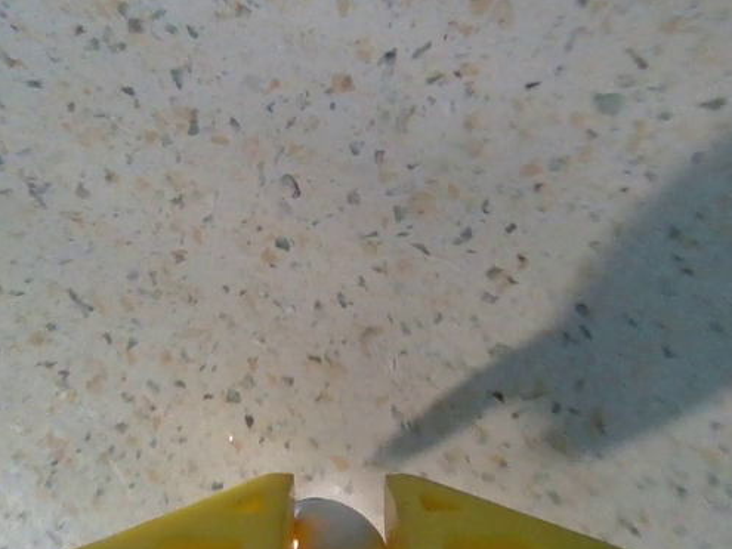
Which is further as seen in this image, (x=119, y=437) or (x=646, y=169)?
(x=119, y=437)

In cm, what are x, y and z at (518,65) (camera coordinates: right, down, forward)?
(2.4, -3.3, 9.4)

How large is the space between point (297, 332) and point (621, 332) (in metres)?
0.055

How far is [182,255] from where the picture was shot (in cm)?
10.9

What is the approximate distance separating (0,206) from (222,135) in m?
0.052

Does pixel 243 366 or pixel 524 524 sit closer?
pixel 524 524

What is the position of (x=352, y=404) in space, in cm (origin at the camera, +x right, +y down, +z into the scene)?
(-0.3, 2.4, 10.7)

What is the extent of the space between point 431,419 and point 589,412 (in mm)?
27

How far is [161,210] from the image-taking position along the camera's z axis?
0.356 ft

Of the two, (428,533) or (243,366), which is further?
(243,366)

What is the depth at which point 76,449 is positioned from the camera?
12.0 centimetres

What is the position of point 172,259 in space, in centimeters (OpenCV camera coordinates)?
(-3.7, -0.3, 10.9)

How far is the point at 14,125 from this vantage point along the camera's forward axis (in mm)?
112

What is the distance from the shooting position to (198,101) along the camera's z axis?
104 mm

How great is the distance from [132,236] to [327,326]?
42mm

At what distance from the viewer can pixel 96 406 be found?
0.117 m

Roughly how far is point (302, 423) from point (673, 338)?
0.066 metres

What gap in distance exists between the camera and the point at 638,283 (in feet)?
0.313

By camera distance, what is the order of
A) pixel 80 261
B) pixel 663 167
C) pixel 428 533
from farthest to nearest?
pixel 80 261, pixel 663 167, pixel 428 533

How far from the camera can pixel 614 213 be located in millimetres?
95

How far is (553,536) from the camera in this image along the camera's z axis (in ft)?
0.227

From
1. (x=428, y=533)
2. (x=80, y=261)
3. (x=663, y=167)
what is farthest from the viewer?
(x=80, y=261)

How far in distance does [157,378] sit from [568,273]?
80mm
